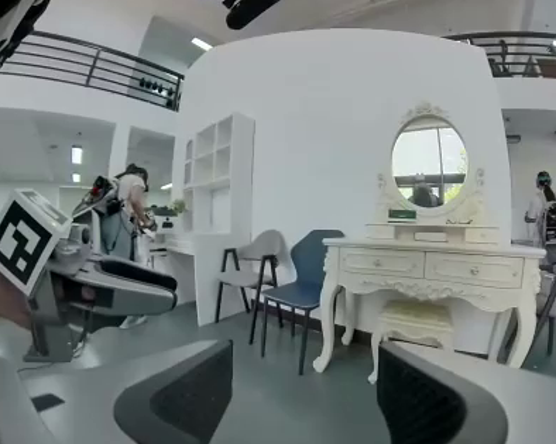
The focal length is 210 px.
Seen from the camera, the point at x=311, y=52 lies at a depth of 1.50 metres.
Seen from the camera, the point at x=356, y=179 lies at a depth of 1.28 metres.
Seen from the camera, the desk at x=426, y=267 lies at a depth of 0.72 metres.
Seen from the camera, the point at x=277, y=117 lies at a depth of 1.70 metres.
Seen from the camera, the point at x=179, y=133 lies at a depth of 2.79 metres.
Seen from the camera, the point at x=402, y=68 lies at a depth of 1.06 metres.
